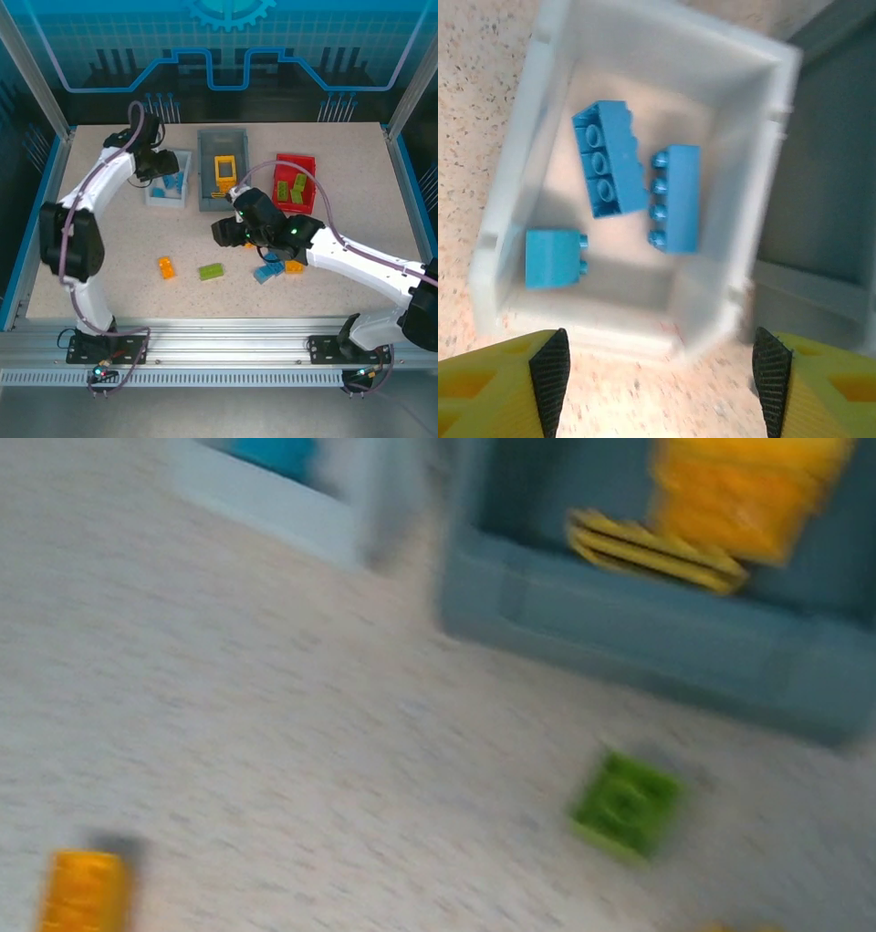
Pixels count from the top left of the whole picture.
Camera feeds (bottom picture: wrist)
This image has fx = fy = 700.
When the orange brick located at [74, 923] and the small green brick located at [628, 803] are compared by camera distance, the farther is the orange brick.
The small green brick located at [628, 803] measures 1.2 inches across.
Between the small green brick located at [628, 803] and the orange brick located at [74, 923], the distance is 9.0 inches.
